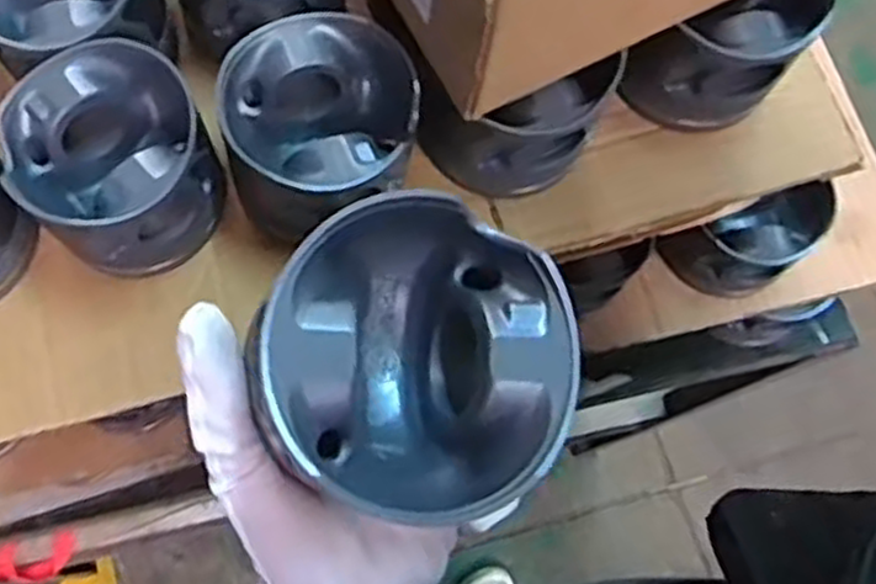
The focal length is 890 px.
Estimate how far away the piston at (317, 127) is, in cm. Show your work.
Endpoints: (295, 15), (295, 245)
Physical size ≈ 10.9 cm
Size in the image = 245 - 15 = 230 px
Distance from the camera = focal length × physical size / size in the image = 890 × 10.9 / 230 = 42.2 cm
